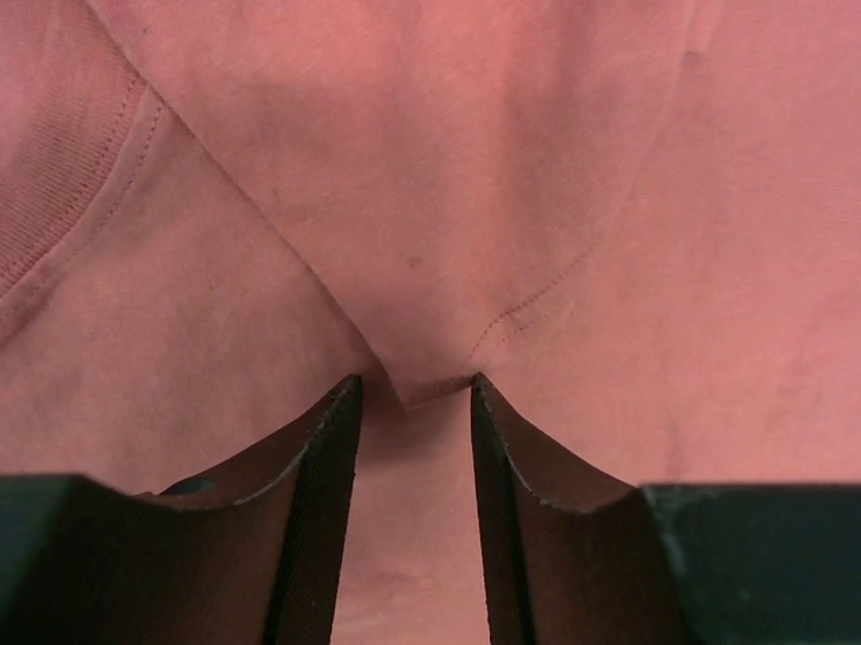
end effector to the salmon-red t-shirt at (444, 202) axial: 3.2 centimetres.
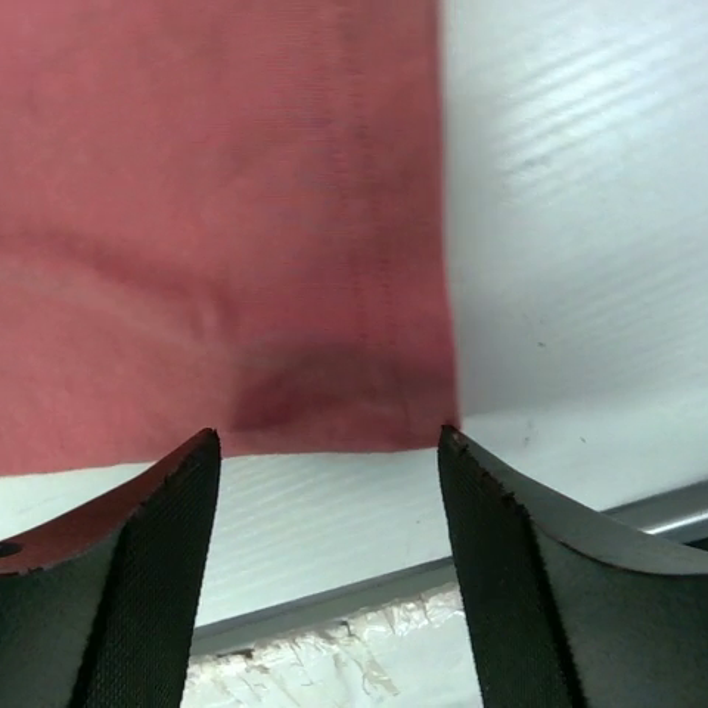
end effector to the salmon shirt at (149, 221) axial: 2.9 centimetres.
